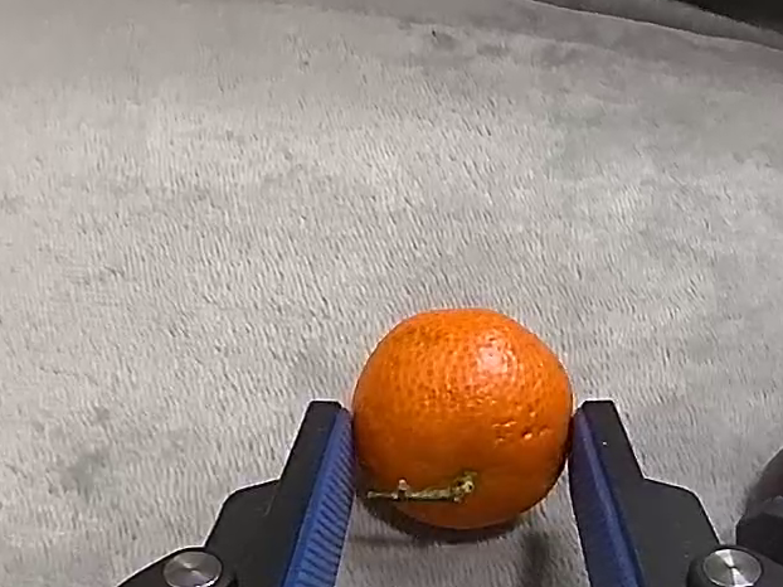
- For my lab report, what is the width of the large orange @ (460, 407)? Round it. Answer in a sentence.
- The span of the large orange @ (460, 407) from edge to edge is 0.03 metres.
